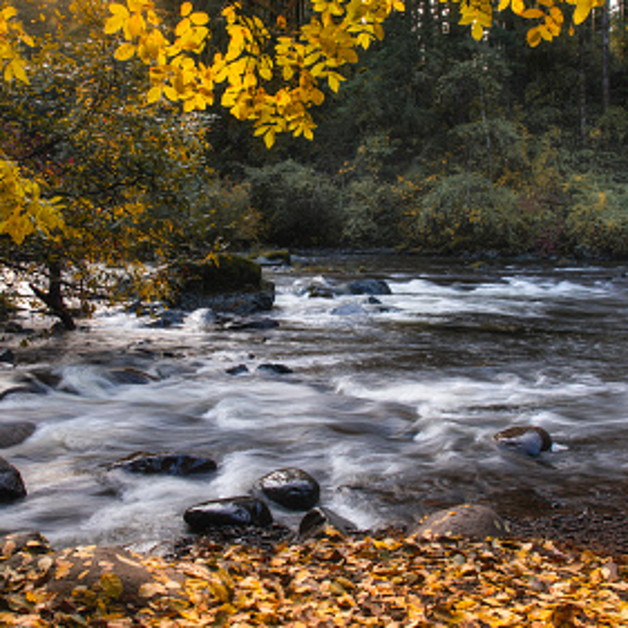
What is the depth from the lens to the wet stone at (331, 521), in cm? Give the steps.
Edges: (297, 532), (356, 526)
Real span parallel to the image plane ≈ 38.0 cm
Span in pixels = √((356 − 297)² + (532 − 526)²) = 59 px
Focal length ≈ 670 px
Distance = focal length × real span ÷ span in pixels = 670 × 38.0 ÷ 59 = 431.5 cm
